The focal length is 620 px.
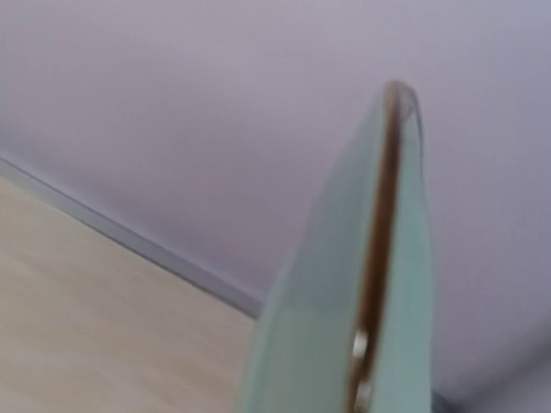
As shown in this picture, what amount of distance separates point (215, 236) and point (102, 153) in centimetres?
14.5

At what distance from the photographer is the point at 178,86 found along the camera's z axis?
55.5 cm

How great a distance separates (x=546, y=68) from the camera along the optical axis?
47.3cm

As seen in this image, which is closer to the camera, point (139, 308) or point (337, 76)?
point (337, 76)

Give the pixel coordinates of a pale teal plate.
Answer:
[318,373]

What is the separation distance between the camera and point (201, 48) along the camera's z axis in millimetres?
530

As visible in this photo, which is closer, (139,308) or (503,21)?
(503,21)

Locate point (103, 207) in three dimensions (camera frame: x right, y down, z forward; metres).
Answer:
(-0.184, 0.000, 0.644)

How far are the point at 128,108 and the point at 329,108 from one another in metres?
0.193

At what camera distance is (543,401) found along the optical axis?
641mm

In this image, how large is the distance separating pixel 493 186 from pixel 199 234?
0.299m

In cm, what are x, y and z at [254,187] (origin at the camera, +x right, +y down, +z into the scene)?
(-2.1, -1.8, 59.8)

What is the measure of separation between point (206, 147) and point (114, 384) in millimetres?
235

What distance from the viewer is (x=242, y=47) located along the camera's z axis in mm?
521

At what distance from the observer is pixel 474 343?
2.144ft

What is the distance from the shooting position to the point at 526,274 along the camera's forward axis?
0.588 m

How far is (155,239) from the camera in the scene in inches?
25.69

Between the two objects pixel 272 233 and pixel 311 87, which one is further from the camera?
pixel 272 233
